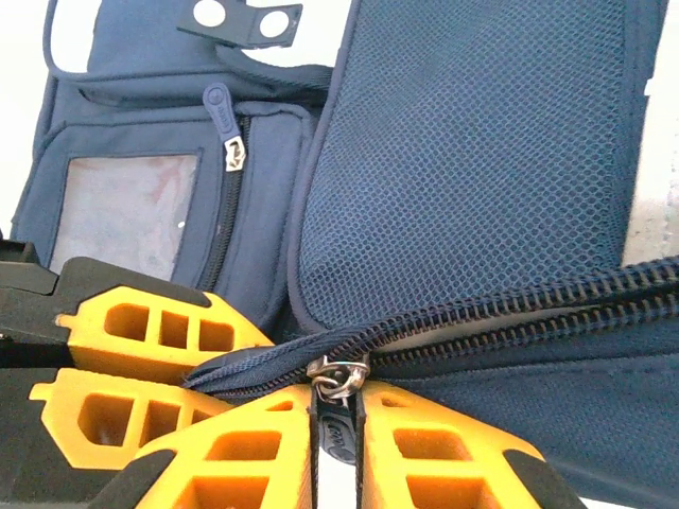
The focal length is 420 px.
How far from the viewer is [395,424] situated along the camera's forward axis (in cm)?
7.1

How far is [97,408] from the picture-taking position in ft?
0.279

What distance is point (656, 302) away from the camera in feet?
0.230

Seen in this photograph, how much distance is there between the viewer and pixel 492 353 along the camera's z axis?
0.289ft

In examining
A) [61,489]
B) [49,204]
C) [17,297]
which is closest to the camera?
[61,489]

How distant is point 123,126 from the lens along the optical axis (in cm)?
22.6

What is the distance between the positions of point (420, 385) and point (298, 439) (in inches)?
1.57

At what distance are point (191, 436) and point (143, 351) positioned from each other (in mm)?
37

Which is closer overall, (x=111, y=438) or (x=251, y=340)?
(x=111, y=438)

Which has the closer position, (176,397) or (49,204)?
(176,397)

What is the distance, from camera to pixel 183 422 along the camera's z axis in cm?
9.1

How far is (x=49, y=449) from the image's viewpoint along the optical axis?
2.96 inches

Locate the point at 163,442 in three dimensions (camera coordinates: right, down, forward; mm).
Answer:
(-28, 30, 66)

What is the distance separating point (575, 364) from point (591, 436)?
1.7 centimetres

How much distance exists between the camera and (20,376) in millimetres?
83

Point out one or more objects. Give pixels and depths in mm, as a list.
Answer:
- zip teeth [530, 308]: 78 mm
- metal zip slider [340, 374]: 94 mm

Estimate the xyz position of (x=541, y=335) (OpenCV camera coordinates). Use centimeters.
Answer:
(4.0, 1.6, 8.1)

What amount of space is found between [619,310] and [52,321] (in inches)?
4.56
